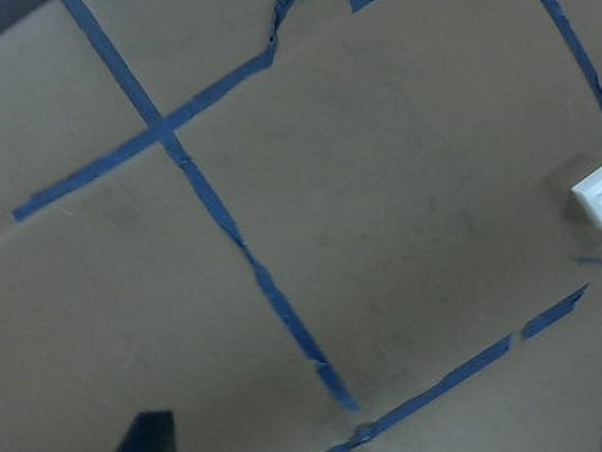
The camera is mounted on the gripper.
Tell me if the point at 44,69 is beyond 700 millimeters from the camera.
no

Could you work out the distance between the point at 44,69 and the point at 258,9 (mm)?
129

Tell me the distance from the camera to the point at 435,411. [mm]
468

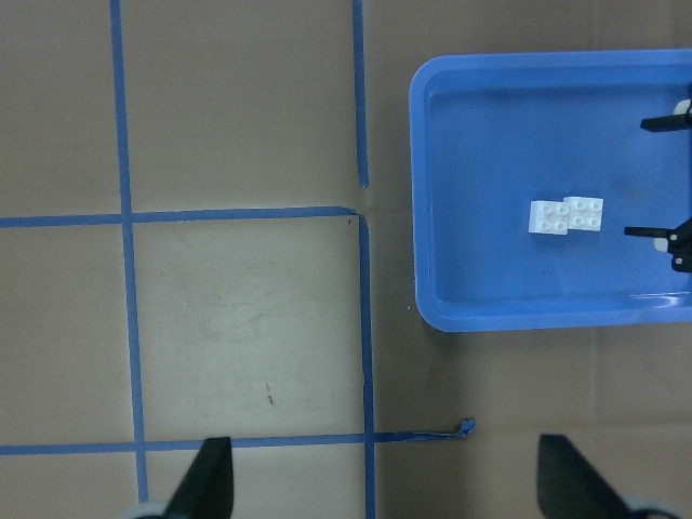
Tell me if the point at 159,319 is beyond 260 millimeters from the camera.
yes

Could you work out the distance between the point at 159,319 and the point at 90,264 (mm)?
90

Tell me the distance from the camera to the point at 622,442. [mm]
536

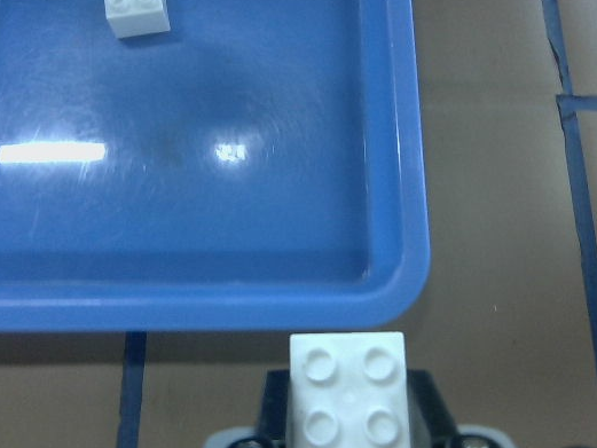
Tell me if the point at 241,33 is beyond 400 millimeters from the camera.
no

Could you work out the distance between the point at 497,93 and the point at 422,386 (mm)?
220

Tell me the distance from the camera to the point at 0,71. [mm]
306

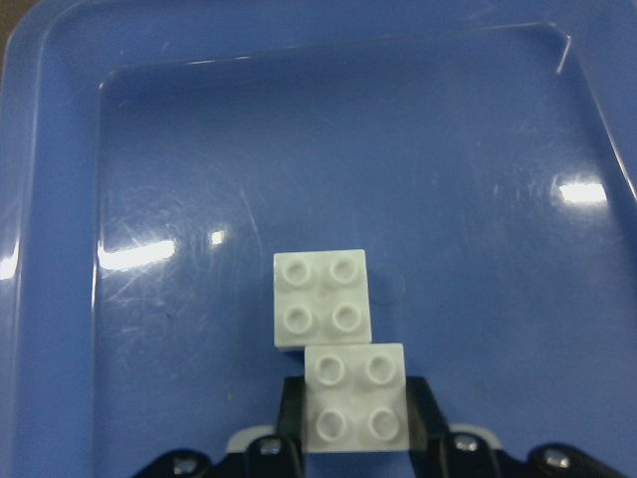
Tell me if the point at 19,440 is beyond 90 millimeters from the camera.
yes

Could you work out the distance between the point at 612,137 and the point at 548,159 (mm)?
31

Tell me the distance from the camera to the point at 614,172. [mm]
191

